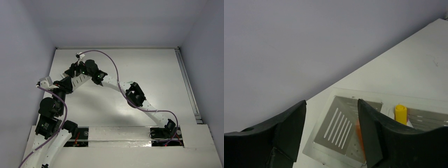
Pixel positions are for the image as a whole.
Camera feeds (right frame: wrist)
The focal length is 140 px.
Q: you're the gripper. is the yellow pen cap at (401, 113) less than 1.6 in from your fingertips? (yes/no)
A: No
